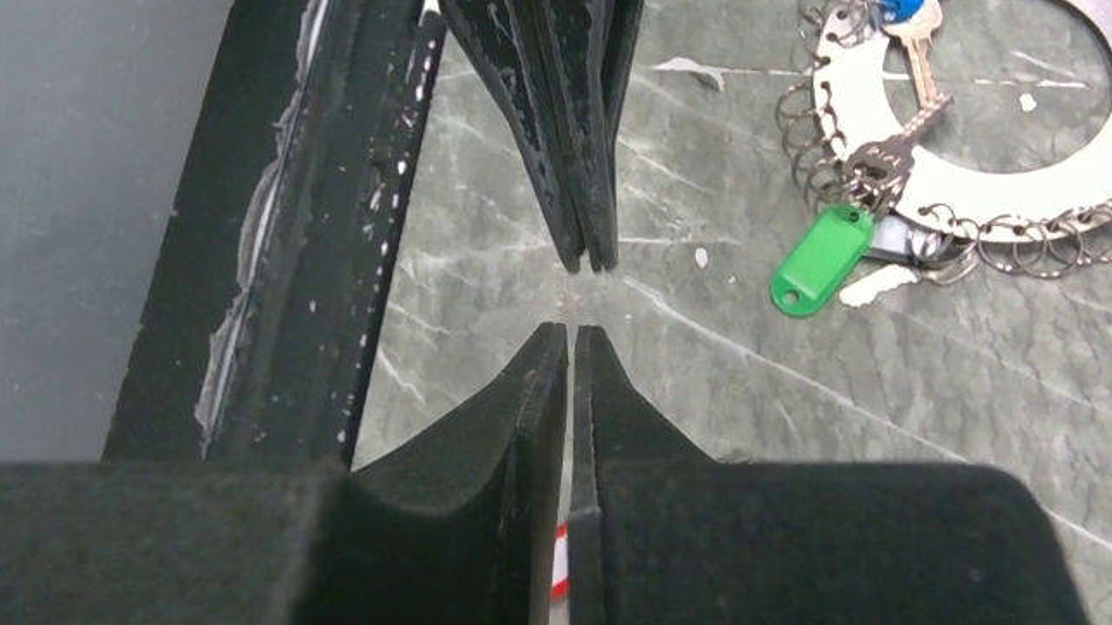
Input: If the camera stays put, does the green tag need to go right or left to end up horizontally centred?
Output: left
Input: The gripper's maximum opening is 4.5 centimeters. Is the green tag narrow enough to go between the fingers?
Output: yes
